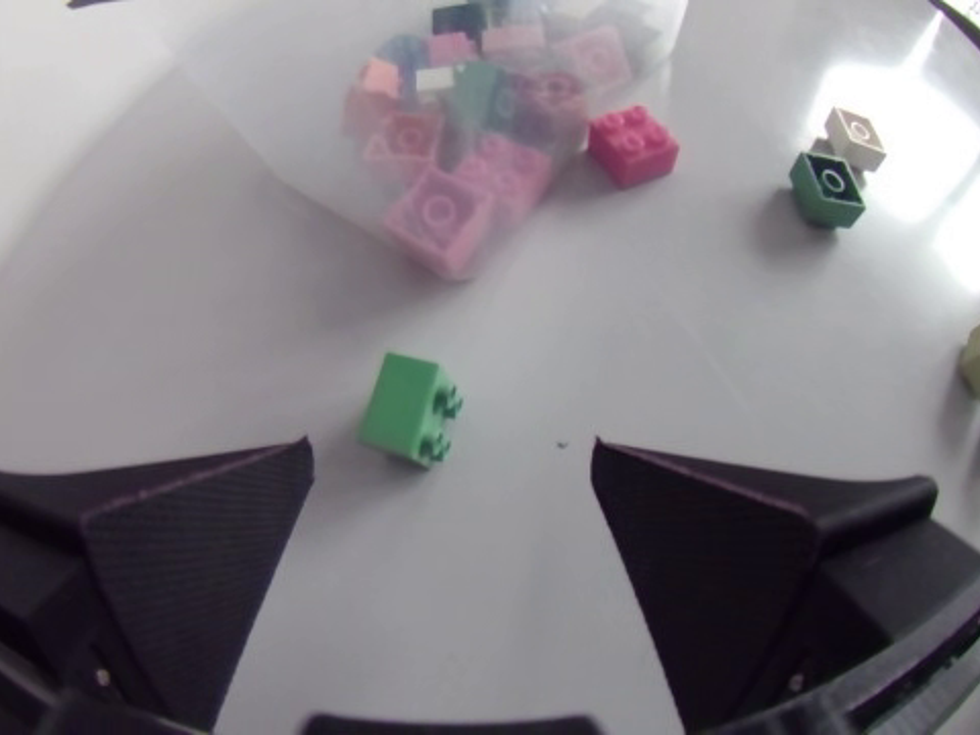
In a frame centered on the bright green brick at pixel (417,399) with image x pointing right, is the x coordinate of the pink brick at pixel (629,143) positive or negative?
positive

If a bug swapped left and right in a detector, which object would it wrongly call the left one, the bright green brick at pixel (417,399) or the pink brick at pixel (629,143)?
the pink brick

